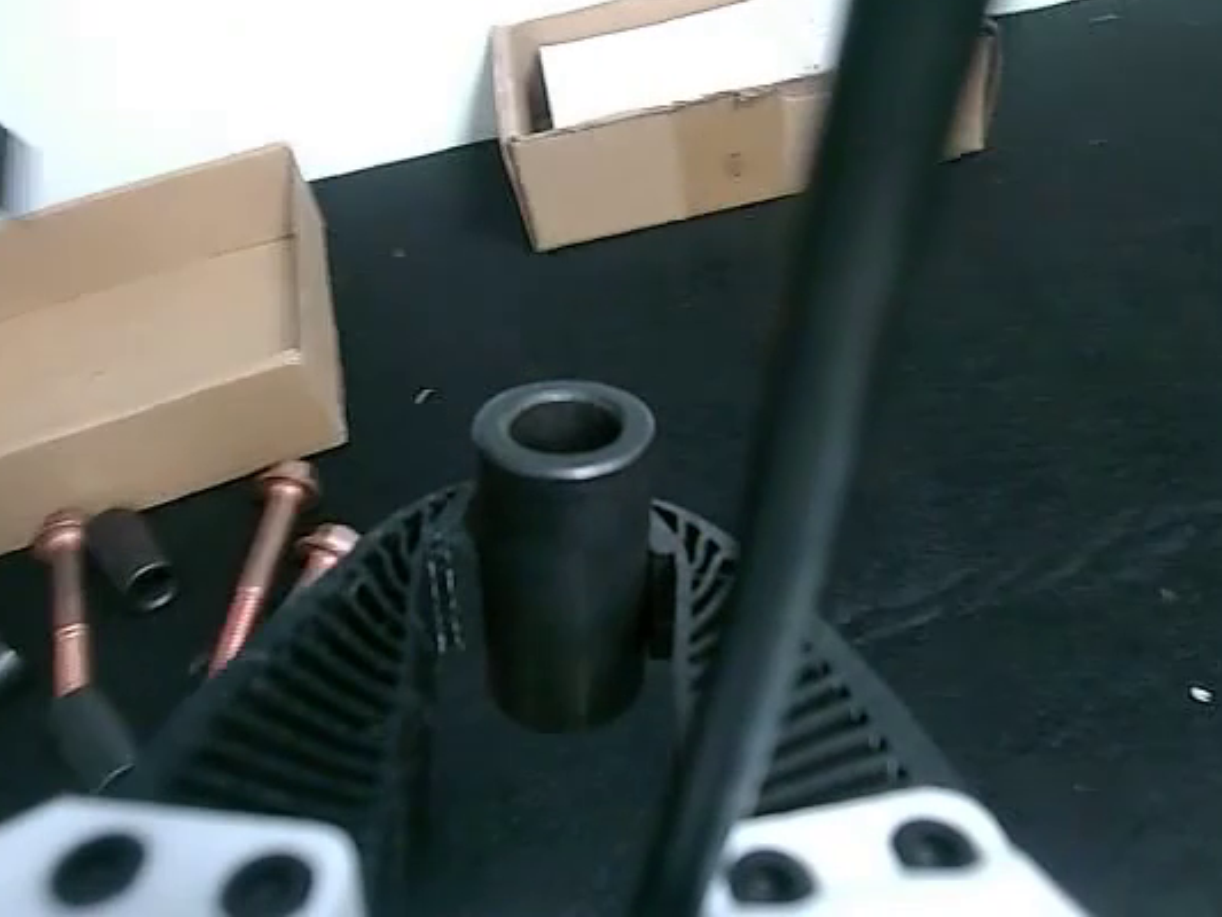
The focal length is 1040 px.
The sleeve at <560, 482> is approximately 1.8cm in width.
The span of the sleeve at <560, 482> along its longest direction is 4.2cm.
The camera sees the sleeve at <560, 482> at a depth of 10.1cm.
